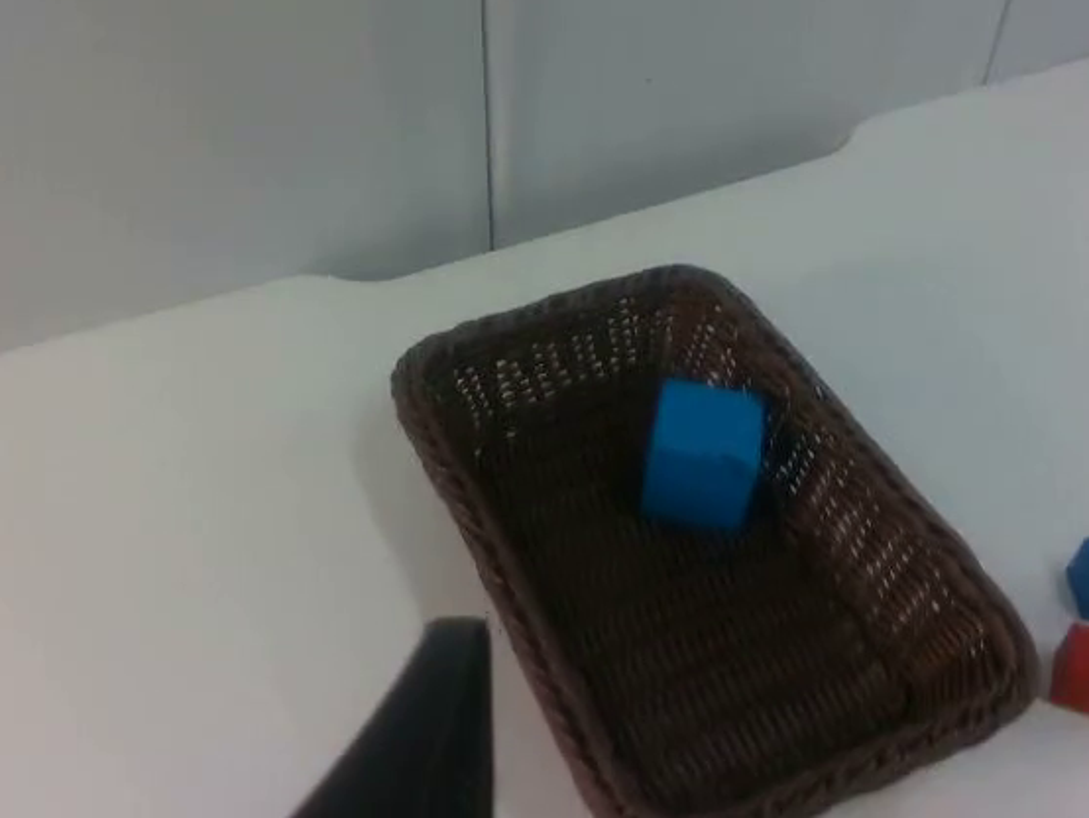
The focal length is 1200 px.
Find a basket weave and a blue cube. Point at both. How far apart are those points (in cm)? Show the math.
Basket weave: at (773, 669), depth: about 53.8 cm
Blue cube: at (702, 468), depth: about 55.9 cm
Offset across the image: about 9.1 cm
Depth offset = 55.9 - 53.8 = 2.1 cm
Total distance = sqrt(offset across the image^2 + depth offset^2) = sqrt(9.1^2 + 2.1^2) = 9.3 cm
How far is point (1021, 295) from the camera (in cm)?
73.8
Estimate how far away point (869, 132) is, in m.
0.87
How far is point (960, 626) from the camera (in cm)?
50.2
